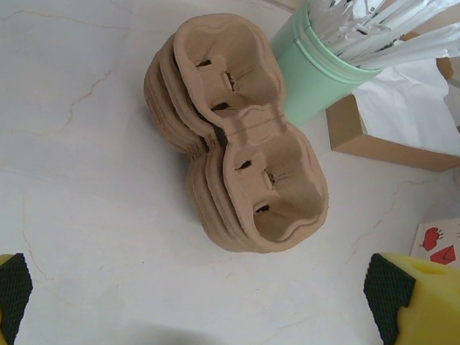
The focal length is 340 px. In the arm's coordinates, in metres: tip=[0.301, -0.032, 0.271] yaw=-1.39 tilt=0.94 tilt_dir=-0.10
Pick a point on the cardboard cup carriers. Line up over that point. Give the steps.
Cardboard cup carriers: pixel (237, 134)
Spot straight below the gripper: (99, 293)
Error right in the picture ~ 0.093 m
Error up in the picture ~ 0.122 m
Picture right, in the arm's axes = (cos(yaw), sin(yaw)) = (cos(-1.39), sin(-1.39)) = (0.180, -0.984)
Picture up, in the arm's axes = (-sin(yaw), cos(yaw)) = (0.984, 0.180)
Move = error right * picture right + error up * picture up = 0.093 * (0.180, -0.984) + 0.122 * (0.984, 0.180) = (0.137, -0.070) m
Goal = tip + move = (0.301, -0.032) + (0.137, -0.070) = (0.438, -0.102) m
Distance to move = sqrt(0.137**2 + (-0.070)**2) = 0.154 m
Lined up to begin with (within 0.02 m)? 0.154 >= 0.02, so no
